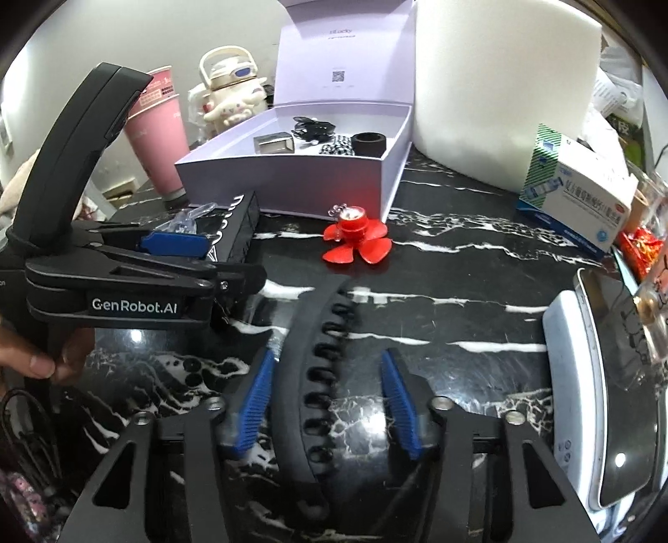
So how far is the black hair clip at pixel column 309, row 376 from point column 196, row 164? Best guess: 22.5 cm.
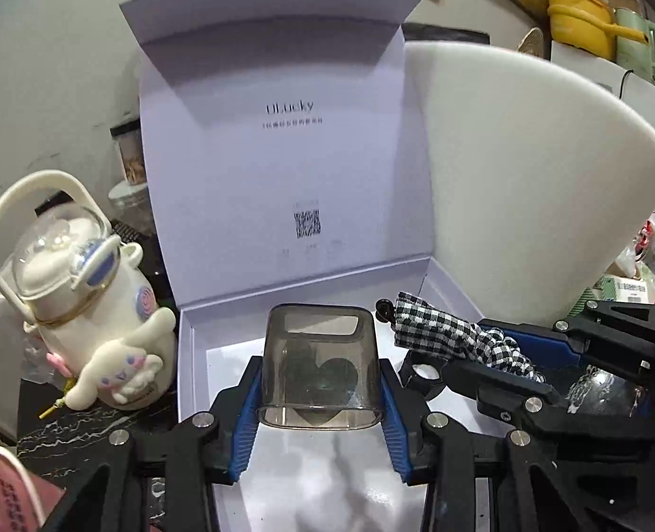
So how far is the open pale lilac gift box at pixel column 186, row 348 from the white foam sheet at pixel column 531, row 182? Best guess: 28.4 cm.
